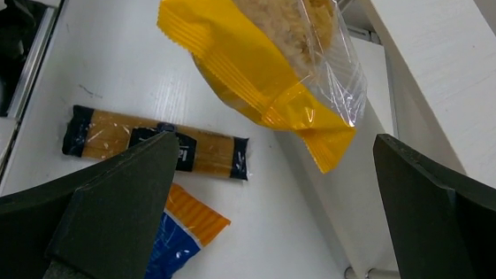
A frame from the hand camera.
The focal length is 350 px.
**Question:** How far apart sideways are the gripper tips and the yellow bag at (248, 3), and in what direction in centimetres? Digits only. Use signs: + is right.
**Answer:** -2

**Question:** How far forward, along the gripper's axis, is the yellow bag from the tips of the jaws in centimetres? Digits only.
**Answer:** 9

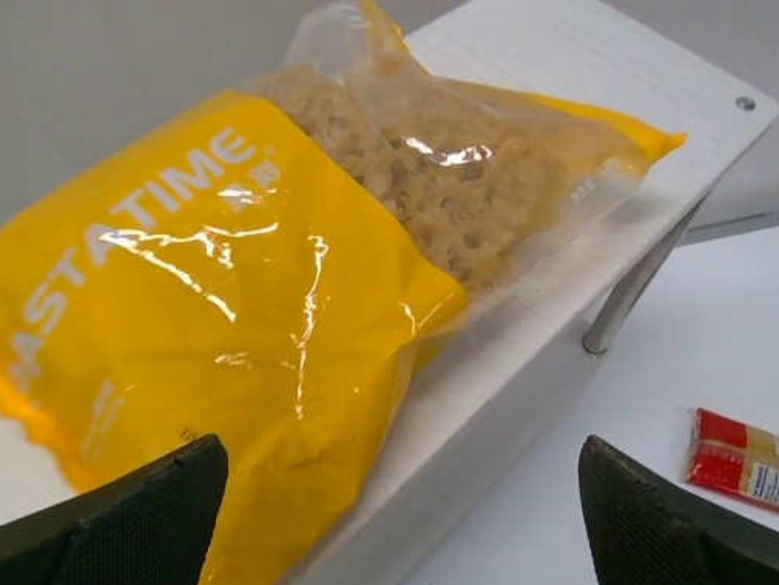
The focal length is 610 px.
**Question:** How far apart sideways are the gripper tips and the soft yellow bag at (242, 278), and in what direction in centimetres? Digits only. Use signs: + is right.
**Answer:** -5

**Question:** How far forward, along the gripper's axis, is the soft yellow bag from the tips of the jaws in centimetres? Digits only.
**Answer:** 7

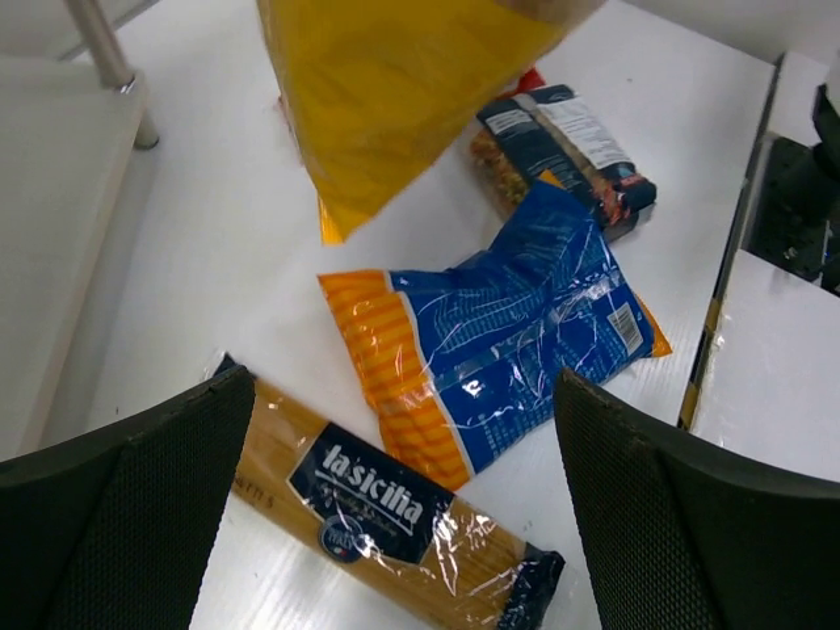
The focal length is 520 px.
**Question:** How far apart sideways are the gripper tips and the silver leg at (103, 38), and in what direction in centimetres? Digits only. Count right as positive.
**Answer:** -25

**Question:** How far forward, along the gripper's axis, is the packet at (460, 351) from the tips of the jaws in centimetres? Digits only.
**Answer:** 14

